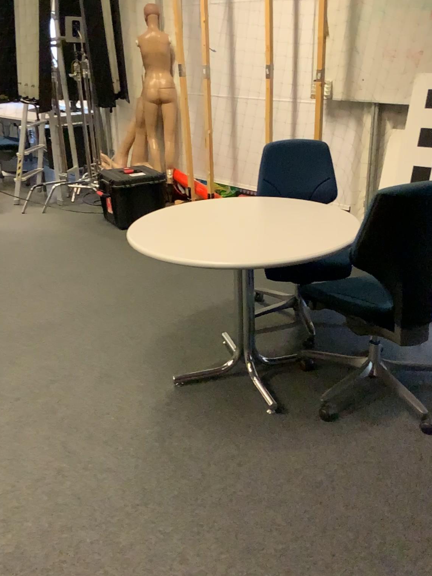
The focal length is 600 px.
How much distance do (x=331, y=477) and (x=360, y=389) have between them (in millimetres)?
556

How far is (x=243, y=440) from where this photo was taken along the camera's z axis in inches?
93.9

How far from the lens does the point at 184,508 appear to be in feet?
6.72

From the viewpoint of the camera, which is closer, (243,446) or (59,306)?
(243,446)

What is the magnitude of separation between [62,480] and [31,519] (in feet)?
0.64

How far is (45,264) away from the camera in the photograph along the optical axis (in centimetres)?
420

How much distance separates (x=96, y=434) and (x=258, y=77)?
3354 mm

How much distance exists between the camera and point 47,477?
2205 millimetres

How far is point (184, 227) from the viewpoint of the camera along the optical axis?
8.26ft

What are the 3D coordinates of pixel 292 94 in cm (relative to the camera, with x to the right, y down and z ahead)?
(58, -147, 450)

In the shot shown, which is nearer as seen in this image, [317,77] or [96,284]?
[96,284]

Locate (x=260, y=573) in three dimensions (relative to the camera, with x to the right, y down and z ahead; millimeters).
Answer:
(131, 832, 1804)

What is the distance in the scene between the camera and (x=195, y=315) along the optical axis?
135 inches

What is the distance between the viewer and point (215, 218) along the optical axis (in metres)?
2.65

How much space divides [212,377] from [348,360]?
66cm

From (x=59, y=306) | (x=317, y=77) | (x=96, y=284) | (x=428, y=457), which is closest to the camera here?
(x=428, y=457)

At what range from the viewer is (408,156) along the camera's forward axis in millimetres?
3874

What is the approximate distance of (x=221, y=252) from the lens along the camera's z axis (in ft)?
7.25

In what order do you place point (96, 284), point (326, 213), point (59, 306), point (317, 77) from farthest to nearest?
point (317, 77), point (96, 284), point (59, 306), point (326, 213)

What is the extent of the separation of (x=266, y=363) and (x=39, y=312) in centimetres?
139

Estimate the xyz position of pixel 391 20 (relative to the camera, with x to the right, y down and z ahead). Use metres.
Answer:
(1.15, -1.75, 3.84)

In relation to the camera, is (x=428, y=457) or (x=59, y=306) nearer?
(x=428, y=457)

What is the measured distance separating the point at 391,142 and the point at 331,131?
1.78ft
